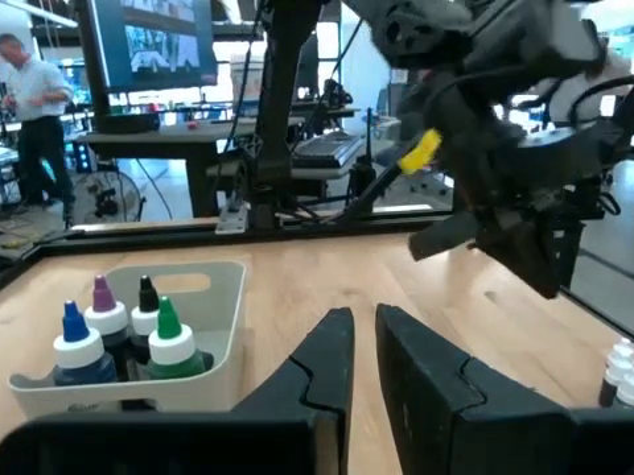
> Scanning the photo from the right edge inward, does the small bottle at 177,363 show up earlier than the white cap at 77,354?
yes
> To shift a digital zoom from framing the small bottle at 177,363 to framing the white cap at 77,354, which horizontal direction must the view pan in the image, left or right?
left
